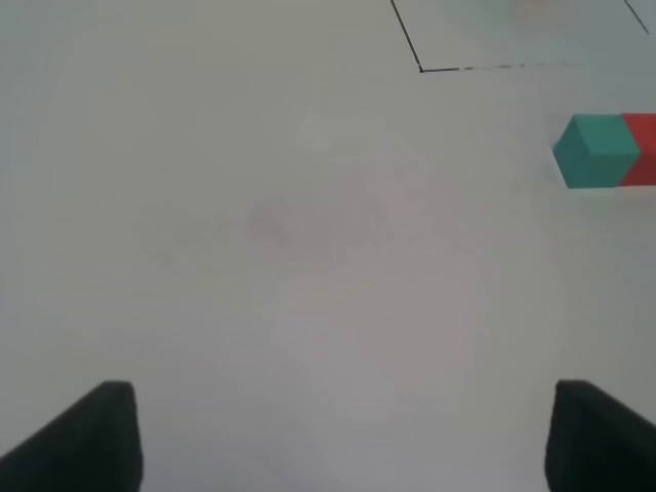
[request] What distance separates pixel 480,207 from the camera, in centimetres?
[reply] 45.9 centimetres
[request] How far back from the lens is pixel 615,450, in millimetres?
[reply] 93 millimetres
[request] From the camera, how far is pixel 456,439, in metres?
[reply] 0.354 metres
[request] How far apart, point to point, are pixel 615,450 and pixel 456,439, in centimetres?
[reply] 27.4 centimetres
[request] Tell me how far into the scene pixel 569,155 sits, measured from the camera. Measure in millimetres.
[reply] 477 millimetres
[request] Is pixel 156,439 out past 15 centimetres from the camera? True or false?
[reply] False
